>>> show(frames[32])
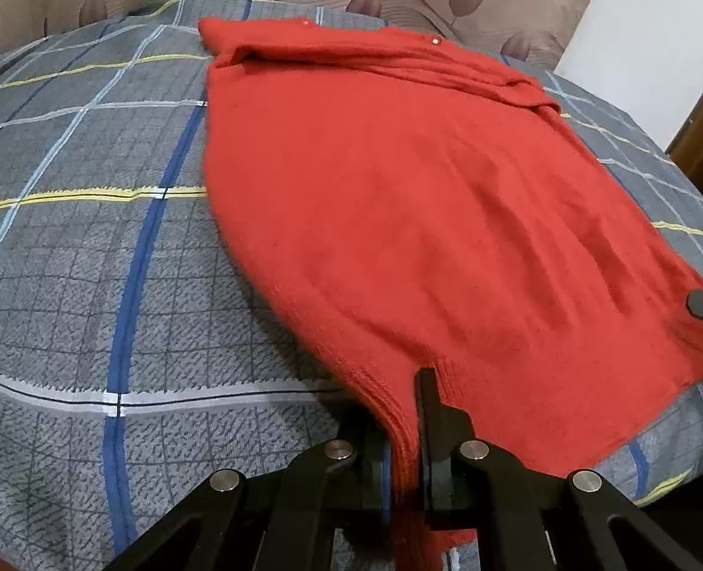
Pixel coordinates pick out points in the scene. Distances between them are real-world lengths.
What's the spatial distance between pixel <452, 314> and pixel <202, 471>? 11.4 centimetres.
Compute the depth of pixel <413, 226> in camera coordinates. 17.9 centimetres.
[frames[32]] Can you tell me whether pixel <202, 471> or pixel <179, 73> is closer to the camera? Pixel <202, 471>.
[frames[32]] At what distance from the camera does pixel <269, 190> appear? 17.7 centimetres.
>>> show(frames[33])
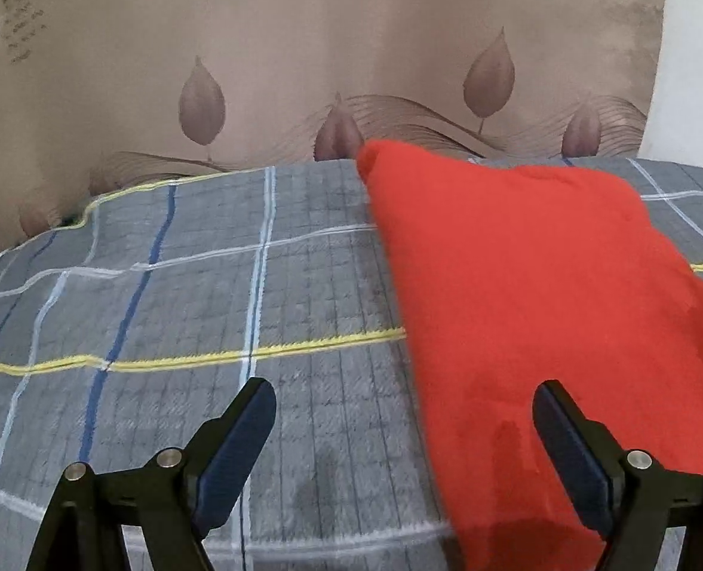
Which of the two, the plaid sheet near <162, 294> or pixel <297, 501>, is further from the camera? The plaid sheet near <162, 294>.
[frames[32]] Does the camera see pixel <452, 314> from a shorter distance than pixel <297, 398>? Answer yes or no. No.
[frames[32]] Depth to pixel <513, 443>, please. 11.8 centimetres.
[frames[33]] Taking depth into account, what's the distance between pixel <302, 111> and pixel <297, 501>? 32.8 centimetres.
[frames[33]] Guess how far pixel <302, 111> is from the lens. 33.2 centimetres.
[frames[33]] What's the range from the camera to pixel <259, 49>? 28.7 centimetres.
